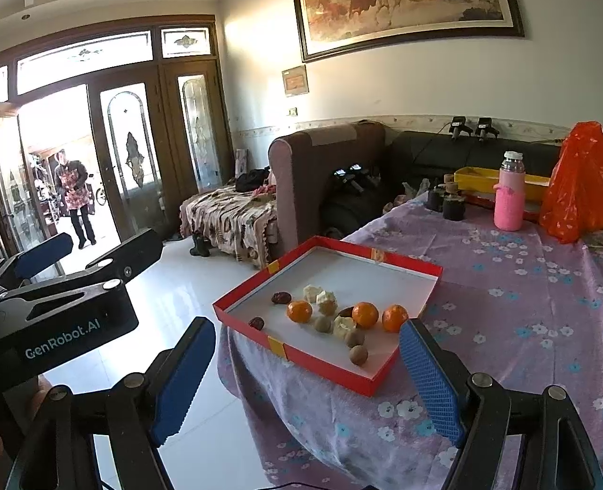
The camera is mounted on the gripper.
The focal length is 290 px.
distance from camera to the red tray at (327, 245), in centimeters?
57.5 centimeters
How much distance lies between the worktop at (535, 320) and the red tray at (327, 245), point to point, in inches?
16.0 inches
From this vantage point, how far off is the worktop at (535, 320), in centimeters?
31.5 centimeters
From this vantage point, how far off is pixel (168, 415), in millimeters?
72 millimeters
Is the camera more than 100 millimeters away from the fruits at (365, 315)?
Yes
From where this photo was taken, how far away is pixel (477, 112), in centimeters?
155.4 centimeters
